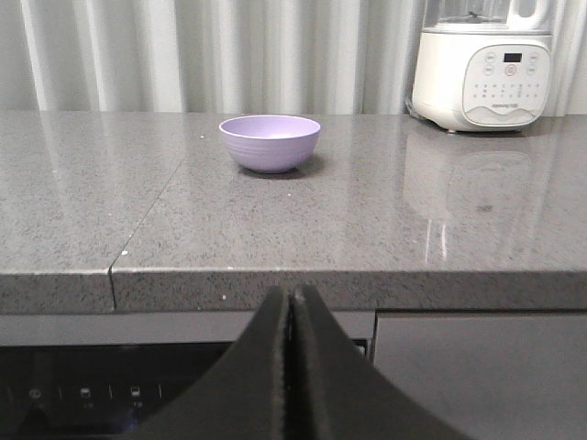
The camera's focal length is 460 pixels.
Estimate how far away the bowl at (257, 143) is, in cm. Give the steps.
Actual size ≈ 11.4 cm
Opposite edges: (225, 143), (315, 143)
Size in the image = 315 - 225 = 90 px
Distance = focal length · actual size / size in the image = 460 · 11.4 / 90 = 58.3 cm
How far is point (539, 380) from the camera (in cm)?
44.3
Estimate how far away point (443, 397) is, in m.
0.45
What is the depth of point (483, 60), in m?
0.72
